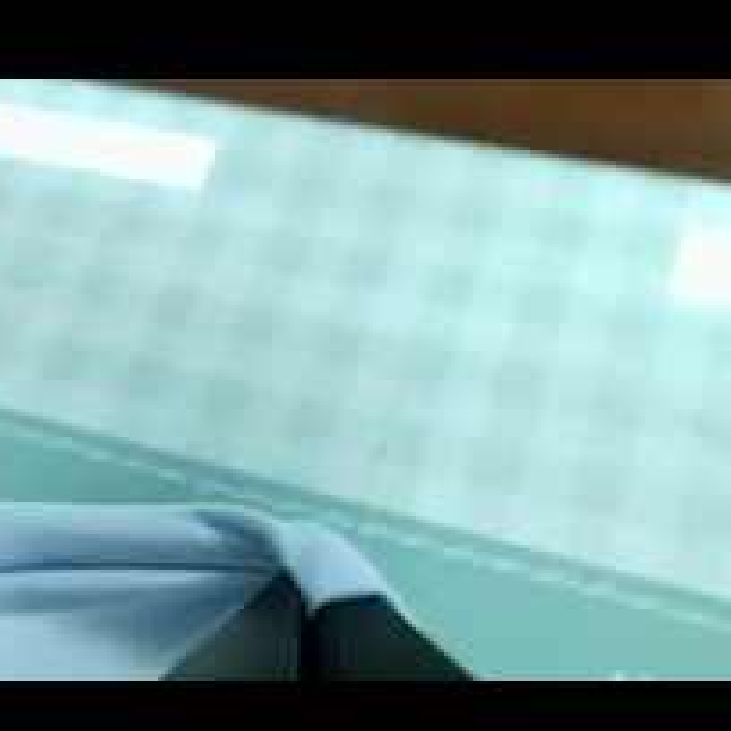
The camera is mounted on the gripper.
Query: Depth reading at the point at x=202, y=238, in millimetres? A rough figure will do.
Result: ~782 mm
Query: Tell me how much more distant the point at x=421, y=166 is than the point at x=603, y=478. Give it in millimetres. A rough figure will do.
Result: ~151 mm
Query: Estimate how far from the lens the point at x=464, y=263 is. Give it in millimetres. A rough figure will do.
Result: ~755 mm
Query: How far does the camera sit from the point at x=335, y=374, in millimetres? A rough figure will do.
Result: ~713 mm
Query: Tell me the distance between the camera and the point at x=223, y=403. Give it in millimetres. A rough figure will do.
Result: ~707 mm
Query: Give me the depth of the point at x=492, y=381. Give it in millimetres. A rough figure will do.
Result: ~699 mm
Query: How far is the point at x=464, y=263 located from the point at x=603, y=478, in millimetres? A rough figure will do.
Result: ~228 mm
